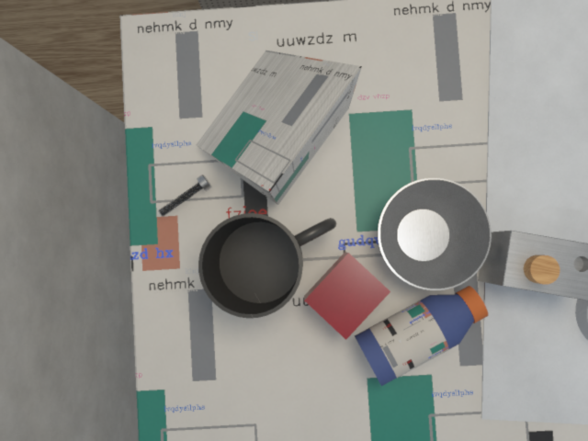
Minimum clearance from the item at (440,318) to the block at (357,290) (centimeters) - 0.7 centimeters
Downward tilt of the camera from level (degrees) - 87 degrees
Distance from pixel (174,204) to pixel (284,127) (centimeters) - 13.9 centimeters
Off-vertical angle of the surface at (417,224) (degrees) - 90 degrees
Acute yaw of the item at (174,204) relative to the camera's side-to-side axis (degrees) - 35 degrees
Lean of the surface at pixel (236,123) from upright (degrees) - 41 degrees
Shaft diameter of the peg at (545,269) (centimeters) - 2.3 centimeters
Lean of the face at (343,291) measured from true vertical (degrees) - 90 degrees
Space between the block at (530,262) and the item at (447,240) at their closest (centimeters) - 0.8 centimeters
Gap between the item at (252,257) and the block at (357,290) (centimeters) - 1.1 centimeters
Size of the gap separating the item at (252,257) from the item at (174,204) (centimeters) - 4.2 centimeters
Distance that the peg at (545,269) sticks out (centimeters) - 1.3 centimeters
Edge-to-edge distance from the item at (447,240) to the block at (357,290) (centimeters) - 1.4 centimeters
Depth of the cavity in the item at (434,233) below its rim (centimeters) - 4.1 centimeters
